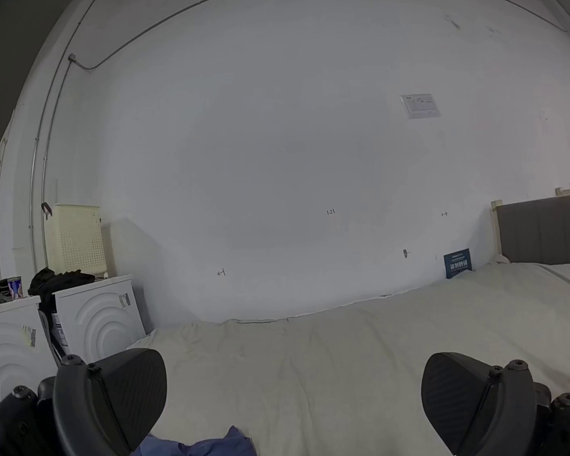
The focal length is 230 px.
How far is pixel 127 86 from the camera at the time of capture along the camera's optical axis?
4.627 ft

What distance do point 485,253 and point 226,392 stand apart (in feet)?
4.67

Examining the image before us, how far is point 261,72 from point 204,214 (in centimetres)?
94.4

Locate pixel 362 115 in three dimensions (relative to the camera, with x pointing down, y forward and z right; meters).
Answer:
(-0.622, 1.117, 0.418)

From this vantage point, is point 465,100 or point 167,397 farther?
point 465,100

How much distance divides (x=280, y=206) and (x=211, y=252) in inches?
18.20

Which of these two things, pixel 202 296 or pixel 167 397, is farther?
pixel 202 296

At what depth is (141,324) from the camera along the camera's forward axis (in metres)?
1.17

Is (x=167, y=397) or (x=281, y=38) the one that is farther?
(x=281, y=38)

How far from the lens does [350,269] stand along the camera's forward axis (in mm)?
1107

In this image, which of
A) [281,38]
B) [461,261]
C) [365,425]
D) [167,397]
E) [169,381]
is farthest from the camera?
[281,38]

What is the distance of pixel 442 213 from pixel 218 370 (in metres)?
1.25

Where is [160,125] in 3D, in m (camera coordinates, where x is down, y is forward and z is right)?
(-0.708, 1.325, -0.851)

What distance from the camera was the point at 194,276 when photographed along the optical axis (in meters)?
1.25

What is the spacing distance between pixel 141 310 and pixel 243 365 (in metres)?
1.14

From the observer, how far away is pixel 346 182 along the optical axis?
44.31 inches

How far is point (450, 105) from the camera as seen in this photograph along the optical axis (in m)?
1.02

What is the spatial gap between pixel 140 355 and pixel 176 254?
53.56 inches

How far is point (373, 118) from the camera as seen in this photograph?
1107 millimetres

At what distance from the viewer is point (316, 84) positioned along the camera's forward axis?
3.806 ft

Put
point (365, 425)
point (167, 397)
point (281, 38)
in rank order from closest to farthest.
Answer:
1. point (365, 425)
2. point (167, 397)
3. point (281, 38)

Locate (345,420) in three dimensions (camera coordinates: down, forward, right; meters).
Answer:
(0.360, 0.317, 0.110)

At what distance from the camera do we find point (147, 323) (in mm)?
1319
